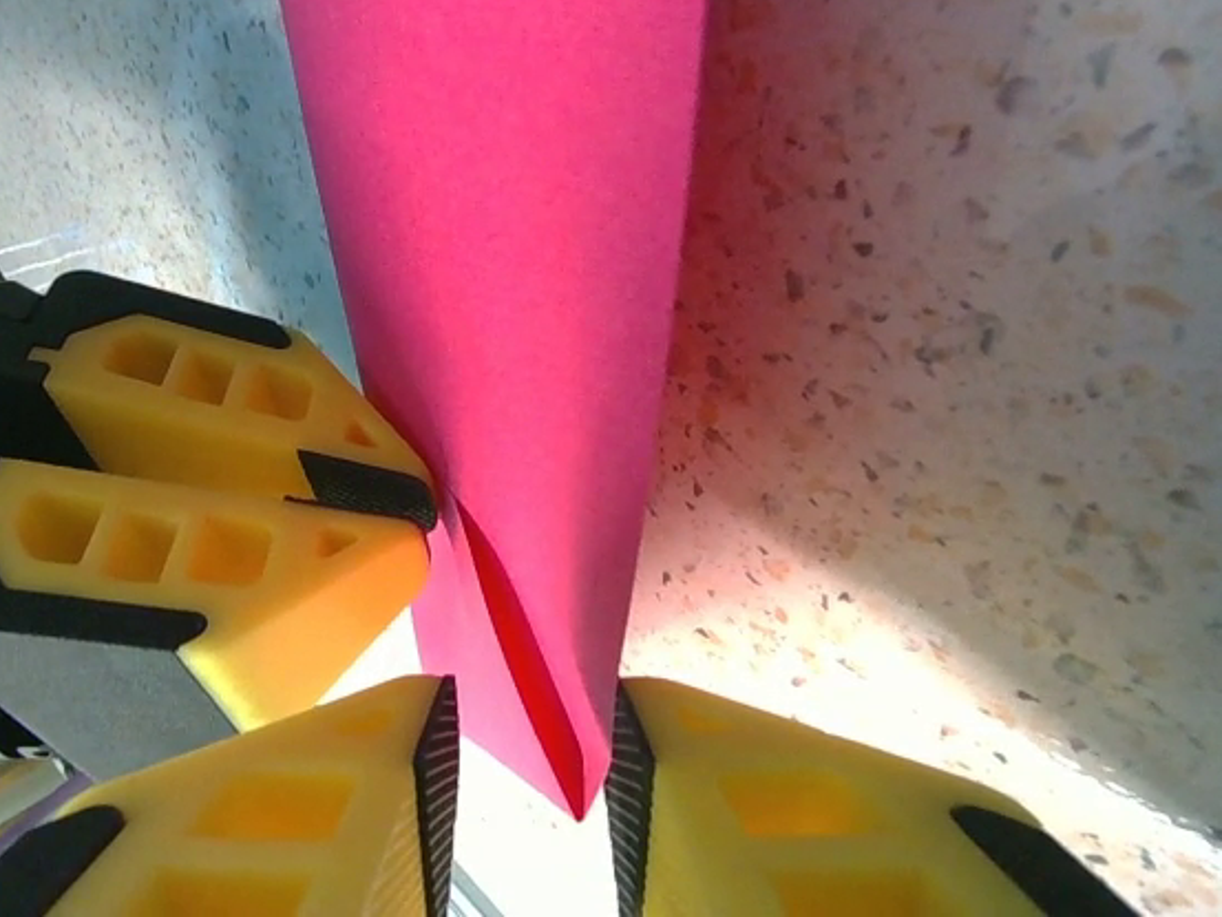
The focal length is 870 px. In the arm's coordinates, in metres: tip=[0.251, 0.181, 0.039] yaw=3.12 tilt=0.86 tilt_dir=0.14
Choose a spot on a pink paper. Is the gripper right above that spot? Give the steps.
Pink paper: pixel (493, 16)
Spot straight below the gripper: (731, 563)
Error right in the image ≈ -0.036 m
Error up in the image ≈ 0.062 m
Image right, in the arm's axes = (cos(yaw), sin(yaw)) = (cos(3.12), sin(3.12)) = (-1.000, 0.022)
Image up, in the arm's axes = (-sin(yaw), cos(yaw)) = (-0.022, -1.000)
Move = error right × image right + error up × image up = -0.036 × (-1.000, 0.022) + 0.062 × (-0.022, -1.000) = (0.035, -0.063) m
Target = tip + move = (0.251, 0.181) + (0.035, -0.063) = (0.286, 0.118) m
Distance to move = √(0.035² + (-0.063)²) = 0.072 m
Lined up (within 0.02 m)? 0.072 ≥ 0.02, so no
